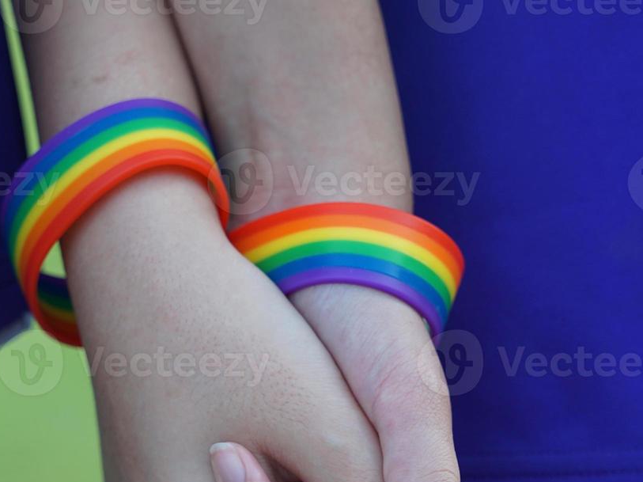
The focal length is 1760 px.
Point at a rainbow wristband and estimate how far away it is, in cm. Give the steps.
Pixel: (87, 183)
Opposite edges: (15, 269), (180, 106)
Size in the image = √((180 − 15)² + (269 − 106)²) = 232 px
Real size ≈ 6.4 cm
Depth = focal length × real size ÷ size in the image = 1760 × 6.4 ÷ 232 = 48.6 cm
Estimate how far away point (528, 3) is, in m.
0.51
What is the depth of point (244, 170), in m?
0.52
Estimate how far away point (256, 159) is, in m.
0.51
